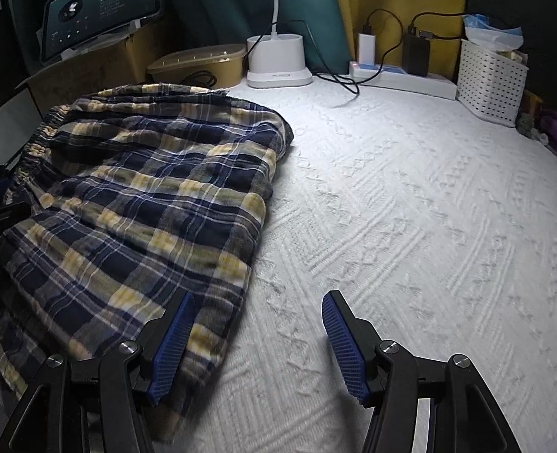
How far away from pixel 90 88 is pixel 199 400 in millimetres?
489

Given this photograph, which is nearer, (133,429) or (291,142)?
(133,429)

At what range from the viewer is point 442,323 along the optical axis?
0.400 ft

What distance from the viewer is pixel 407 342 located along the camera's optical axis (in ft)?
0.390

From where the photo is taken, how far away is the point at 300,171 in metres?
0.215

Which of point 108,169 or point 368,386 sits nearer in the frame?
point 368,386

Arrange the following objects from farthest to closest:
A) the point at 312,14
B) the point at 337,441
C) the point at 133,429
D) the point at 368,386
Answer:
the point at 312,14
the point at 337,441
the point at 368,386
the point at 133,429

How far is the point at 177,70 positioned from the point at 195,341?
39.4 centimetres

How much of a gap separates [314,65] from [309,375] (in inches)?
17.75

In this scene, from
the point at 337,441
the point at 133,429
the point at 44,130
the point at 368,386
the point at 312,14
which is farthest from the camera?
the point at 312,14

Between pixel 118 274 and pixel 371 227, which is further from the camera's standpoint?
pixel 371 227

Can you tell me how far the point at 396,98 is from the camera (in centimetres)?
32.2

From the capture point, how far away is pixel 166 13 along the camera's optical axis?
331mm

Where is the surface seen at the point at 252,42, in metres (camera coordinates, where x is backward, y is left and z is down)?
(-0.341, 0.036, -0.296)

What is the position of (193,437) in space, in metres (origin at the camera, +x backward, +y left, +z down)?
(-0.093, 0.040, 0.106)

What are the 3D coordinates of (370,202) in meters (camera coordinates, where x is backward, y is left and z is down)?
(-0.187, -0.070, -0.018)

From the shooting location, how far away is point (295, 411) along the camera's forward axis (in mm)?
102

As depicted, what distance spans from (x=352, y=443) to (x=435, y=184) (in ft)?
0.665

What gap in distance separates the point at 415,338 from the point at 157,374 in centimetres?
12.7

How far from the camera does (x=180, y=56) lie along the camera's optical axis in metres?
0.354

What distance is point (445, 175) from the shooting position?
20.4cm

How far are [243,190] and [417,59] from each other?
1.260 feet

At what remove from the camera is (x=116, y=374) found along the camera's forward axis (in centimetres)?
5.6
